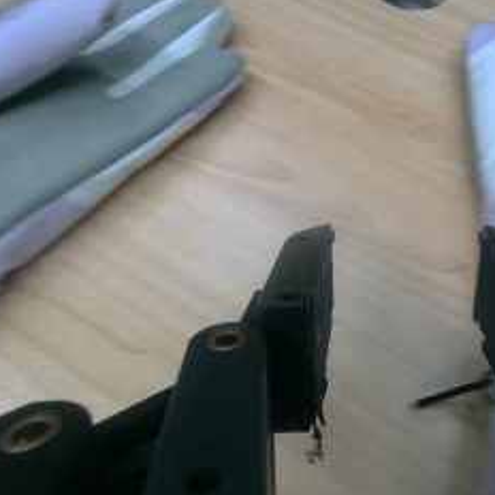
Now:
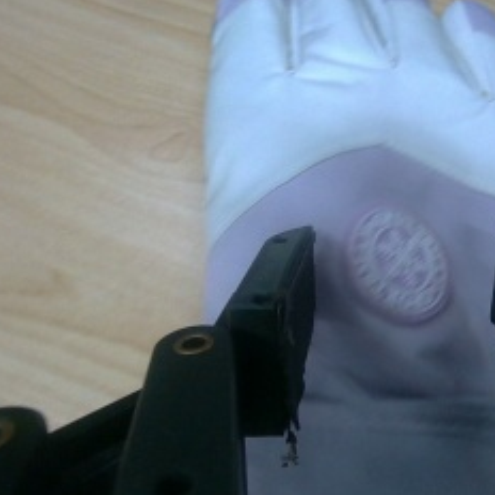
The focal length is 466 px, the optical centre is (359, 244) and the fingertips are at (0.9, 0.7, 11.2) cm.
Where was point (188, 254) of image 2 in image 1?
[448, 207]
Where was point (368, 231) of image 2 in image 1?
out of view
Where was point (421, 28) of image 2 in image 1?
out of view
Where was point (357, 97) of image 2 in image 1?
out of view
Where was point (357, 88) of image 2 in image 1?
out of view
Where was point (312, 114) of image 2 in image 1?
out of view
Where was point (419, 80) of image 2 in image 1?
out of view
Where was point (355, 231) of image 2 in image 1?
out of view
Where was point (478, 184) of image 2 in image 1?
out of view
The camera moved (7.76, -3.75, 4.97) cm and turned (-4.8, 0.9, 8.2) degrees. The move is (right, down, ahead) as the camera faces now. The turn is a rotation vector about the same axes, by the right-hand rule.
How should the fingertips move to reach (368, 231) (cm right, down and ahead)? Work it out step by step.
Same point in image 1: out of view, so can't triangulate
Estimated depth ≈ 9.9 cm
Right of the camera = (x - centre x) × depth / focal length = (368 - 359) × 9.9 / 466 = 0.2 cm
Down from the camera = (y - centre y) × depth / focal length = (231 - 244) × 9.9 / 466 = -0.3 cm
Offset = (right, down, depth) - fingertips = (0.2, -0.3, 9.9) - (0.9, 0.7, 11.2) = (-0.7, -1.0, -1.3) cm
Between the fingers? maybe
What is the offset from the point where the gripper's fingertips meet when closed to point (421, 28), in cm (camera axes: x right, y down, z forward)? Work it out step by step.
Same point in image 1: out of view, so can't triangulate
Estimated depth ≈ 14.7 cm
Right of the camera = (x - centre x) × depth / focal length = (421 - 359) × 14.7 / 466 = 2.0 cm
Down from the camera = (y - centre y) × depth / focal length = (28 - 244) × 14.7 / 466 = -6.8 cm
Offset = (right, down, depth) - fingertips = (2.0, -6.8, 14.7) - (0.9, 0.7, 11.2) = (1.1, -7.5, 3.5) cm
Between the fingers? no
